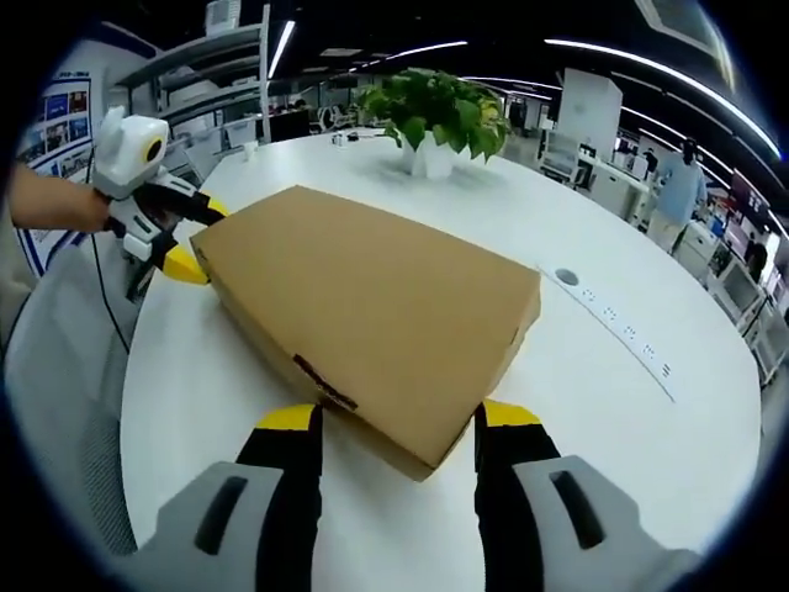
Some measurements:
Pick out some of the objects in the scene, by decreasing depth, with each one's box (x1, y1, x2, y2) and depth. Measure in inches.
1. black computer monitor: [270, 110, 309, 142], 81.7 in
2. green potted plant: [359, 68, 508, 179], 18.8 in

